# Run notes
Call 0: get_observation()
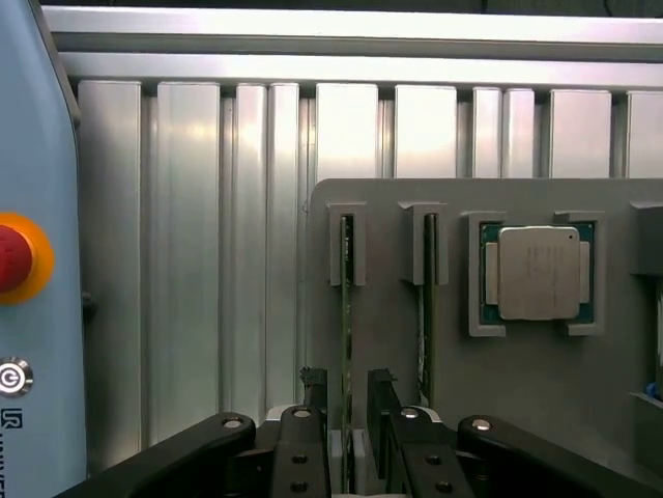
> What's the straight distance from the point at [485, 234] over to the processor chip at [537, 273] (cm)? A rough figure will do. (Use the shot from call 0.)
3 cm
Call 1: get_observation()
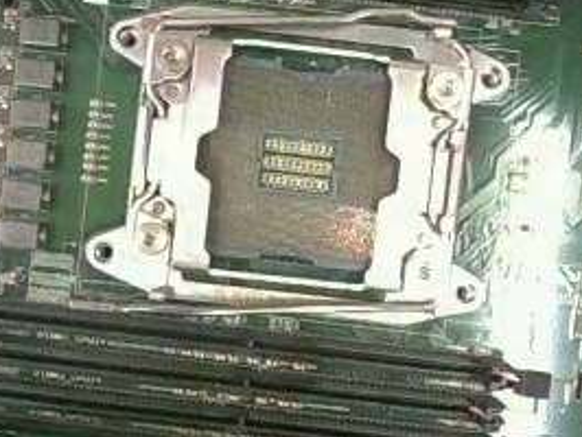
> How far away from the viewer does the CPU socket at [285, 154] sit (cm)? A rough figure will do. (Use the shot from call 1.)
22 cm
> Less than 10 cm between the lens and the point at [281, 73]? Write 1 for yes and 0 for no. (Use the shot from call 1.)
0
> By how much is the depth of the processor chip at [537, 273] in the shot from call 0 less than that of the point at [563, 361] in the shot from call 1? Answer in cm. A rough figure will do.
4 cm
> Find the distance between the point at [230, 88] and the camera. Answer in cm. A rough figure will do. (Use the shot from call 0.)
21 cm
